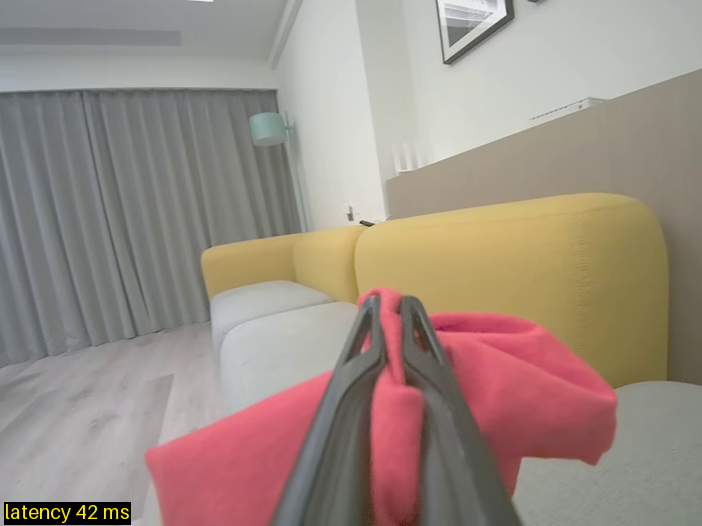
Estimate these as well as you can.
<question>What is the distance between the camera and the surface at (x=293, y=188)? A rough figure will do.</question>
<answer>~3.6 metres</answer>
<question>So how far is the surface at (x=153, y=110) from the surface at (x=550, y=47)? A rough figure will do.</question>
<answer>~3.1 metres</answer>
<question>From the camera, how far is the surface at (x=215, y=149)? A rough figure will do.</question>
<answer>~3.3 metres</answer>
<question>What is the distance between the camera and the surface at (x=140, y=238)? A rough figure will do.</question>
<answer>~3.2 metres</answer>
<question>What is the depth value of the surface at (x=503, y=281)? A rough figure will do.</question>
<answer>~0.8 metres</answer>
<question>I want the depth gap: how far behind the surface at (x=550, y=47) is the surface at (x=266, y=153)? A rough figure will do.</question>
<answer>~2.4 metres</answer>
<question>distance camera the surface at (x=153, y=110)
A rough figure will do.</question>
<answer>~3.2 metres</answer>
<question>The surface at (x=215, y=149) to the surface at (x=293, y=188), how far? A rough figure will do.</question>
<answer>~0.7 metres</answer>
